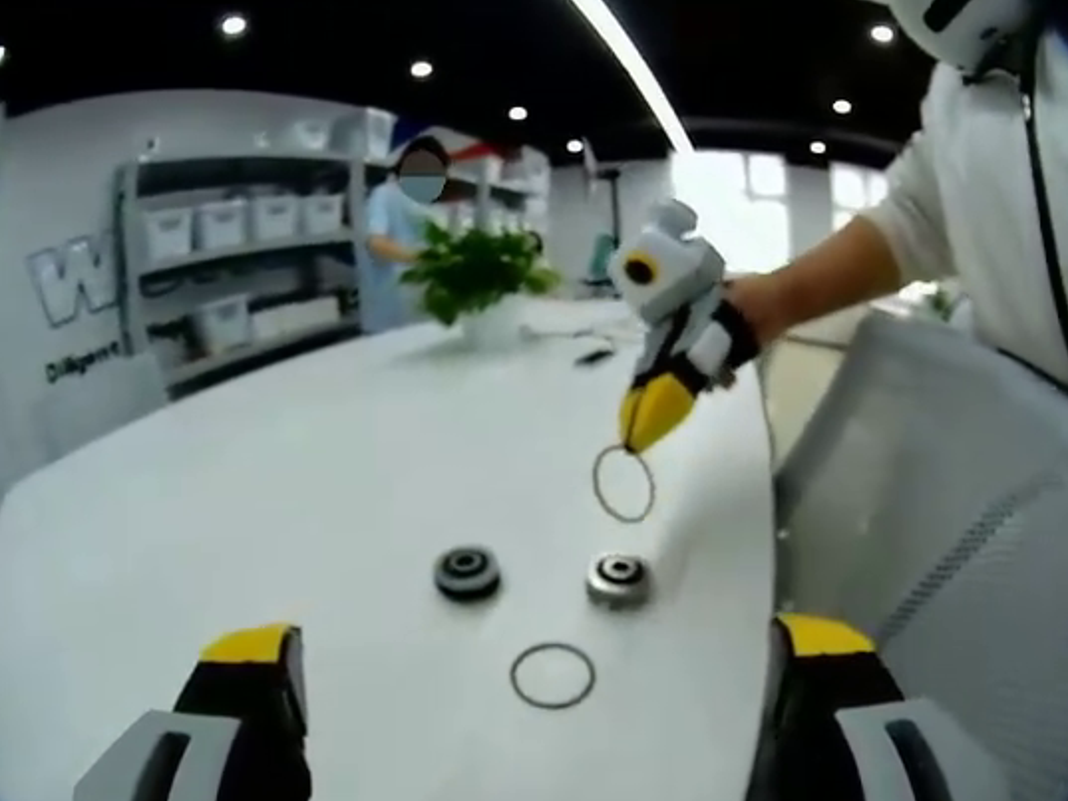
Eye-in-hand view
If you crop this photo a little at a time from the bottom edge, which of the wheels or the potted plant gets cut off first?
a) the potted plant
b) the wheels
b
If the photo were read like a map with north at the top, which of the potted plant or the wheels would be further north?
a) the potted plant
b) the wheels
a
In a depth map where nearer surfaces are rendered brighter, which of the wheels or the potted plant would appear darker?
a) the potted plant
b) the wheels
a
